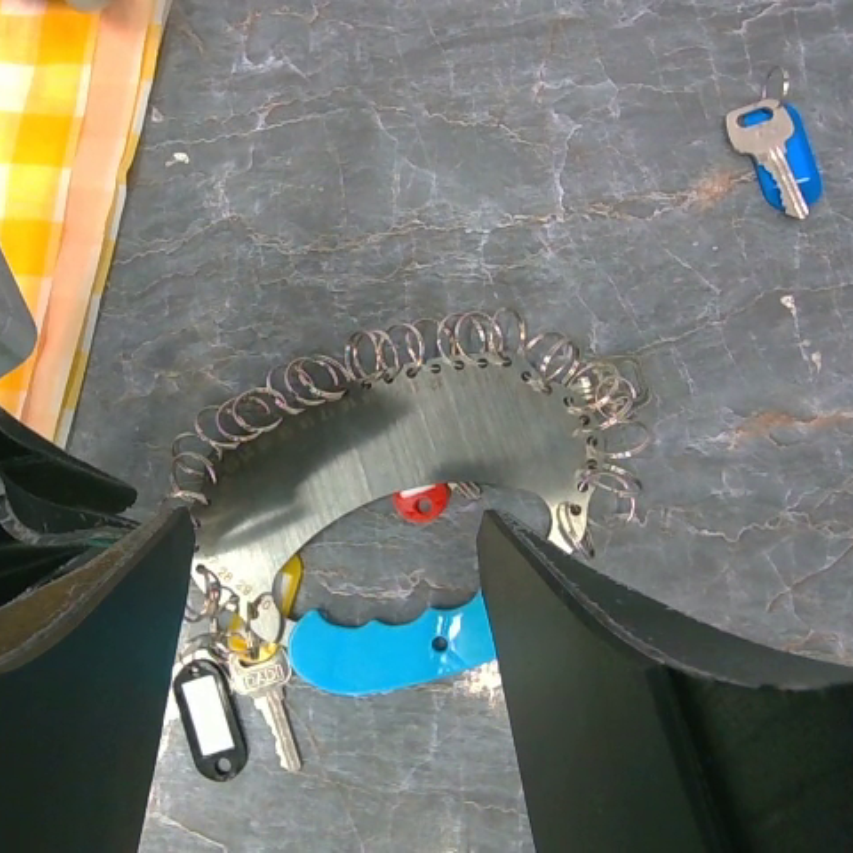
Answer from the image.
Query: Does moving the blue tag at (802, 160) leftward, as the camera sees it, eat into the gap between it and the cyan-blue handle at (372, 658)?
1: no
2: yes
Result: 2: yes
Query: Scrolling through this picture from its upper end, which of the blue tag at (802, 160) or the cyan-blue handle at (372, 658) do you come across first?
1: the cyan-blue handle
2: the blue tag
Result: 2: the blue tag
Query: If this photo were printed and then turned round through a half circle, which side would the small bare metal key at (763, 141) be on, right or left?
1: right
2: left
Result: 2: left
Query: Were the cyan-blue handle at (372, 658) swapped with the small bare metal key at (763, 141), would the cyan-blue handle at (372, 658) move toward the right side of the frame?
1: yes
2: no
Result: 1: yes
Query: Measuring in pixels up from the bottom edge of the photo, is the cyan-blue handle at (372, 658) at a greater height than the blue tag at (802, 160)?
1: no
2: yes
Result: 1: no
